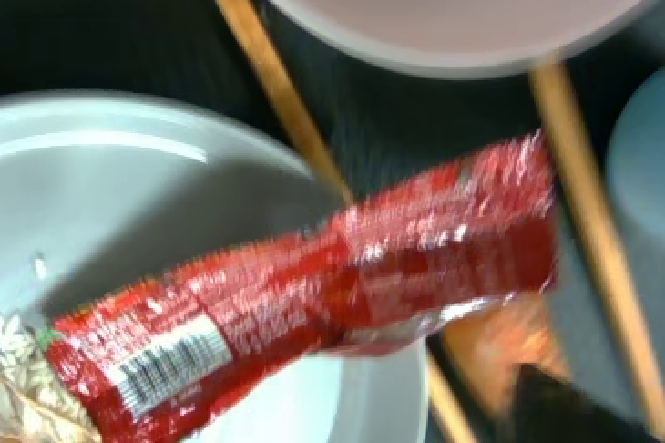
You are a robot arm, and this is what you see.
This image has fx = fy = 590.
For alignment with the plate seen at x=90, y=186, how much vertical motion in the tool frame does the gripper need (cm)?
-> 0.2 cm up
How far is the chopstick seen at x=235, y=6 laterally from where the fingertips are (cm)?
-> 0.4 cm to the left
My fingers vs the plate seen at x=90, y=186: how far apart, left to right?
A: 4.3 cm to the right B: 4.3 cm to the left
-> B
In the approach direction, what's the distance between the fingertips and the plate seen at x=90, y=186?
A: 10.3 cm B: 7.3 cm C: 14.6 cm D: 20.5 cm
-> B
